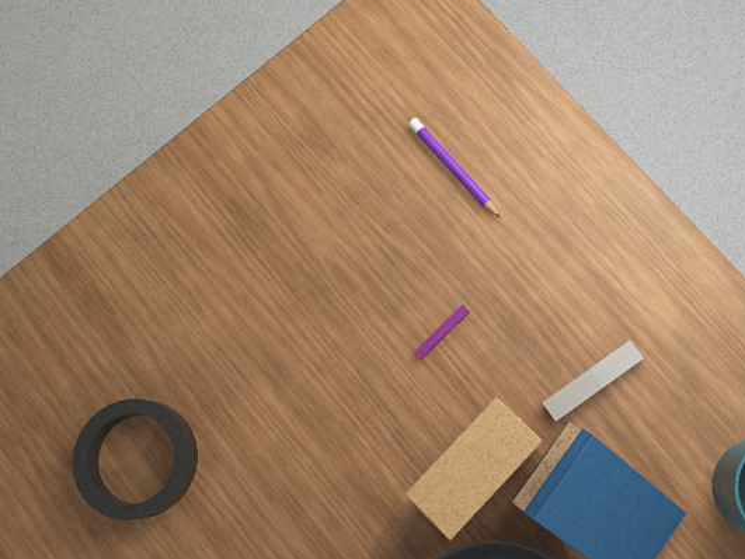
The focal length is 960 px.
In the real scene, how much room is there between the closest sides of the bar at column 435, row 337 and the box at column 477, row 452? about 7.6 centimeters
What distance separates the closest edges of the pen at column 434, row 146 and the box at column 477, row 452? about 16.7 centimeters
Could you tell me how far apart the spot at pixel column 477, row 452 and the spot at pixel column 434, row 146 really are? about 30.2 centimeters
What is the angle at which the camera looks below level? about 76 deg
